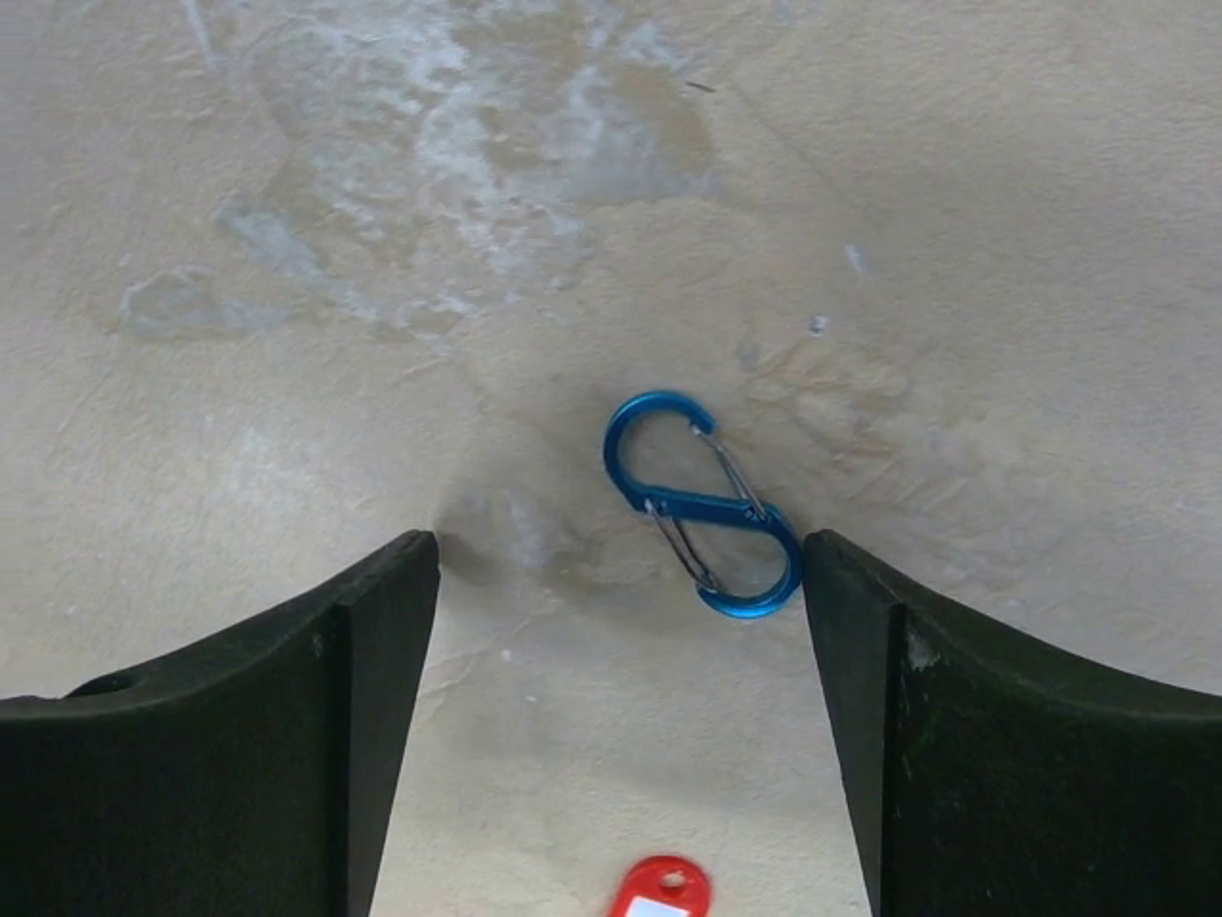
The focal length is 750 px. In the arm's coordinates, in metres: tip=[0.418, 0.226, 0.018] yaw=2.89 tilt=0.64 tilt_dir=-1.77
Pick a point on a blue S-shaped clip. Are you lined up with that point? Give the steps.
Blue S-shaped clip: pixel (705, 505)
Where the gripper would land if lowered vertically: (619, 540)
Offset right in the picture ≈ 0.018 m
Offset up in the picture ≈ 0.008 m
Picture right, in the arm's axes = (cos(yaw), sin(yaw)) = (cos(2.89), sin(2.89)) = (-0.969, 0.249)
Picture up, in the arm's axes = (-sin(yaw), cos(yaw)) = (-0.249, -0.969)
Move = offset right * picture right + offset up * picture up = 0.018 * (-0.969, 0.249) + 0.008 * (-0.249, -0.969) = (-0.019, -0.003) m
Goal = tip + move = (0.418, 0.226) + (-0.019, -0.003) = (0.399, 0.223) m
Distance to move = sqrt((-0.019)^2 + (-0.003)^2) = 0.019 m
Lined up (within 0.02 m)? 0.019 < 0.02, so yes
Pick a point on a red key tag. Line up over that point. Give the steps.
Red key tag: pixel (659, 891)
Where the gripper would land if lowered vertically: (619, 540)
Offset right in the picture ≈ 0.009 m
Offset up in the picture ≈ -0.091 m
Picture right, in the arm's axes = (cos(yaw), sin(yaw)) = (cos(2.89), sin(2.89)) = (-0.969, 0.249)
Picture up, in the arm's axes = (-sin(yaw), cos(yaw)) = (-0.249, -0.969)
Move = offset right * picture right + offset up * picture up = 0.009 * (-0.969, 0.249) + (-0.091) * (-0.249, -0.969) = (0.014, 0.090) m
Goal = tip + move = (0.418, 0.226) + (0.014, 0.090) = (0.432, 0.316) m
Distance to move = sqrt(0.014^2 + 0.090^2) = 0.091 m
Lined up before moving (within 0.02 m)? 0.091 >= 0.02, so no
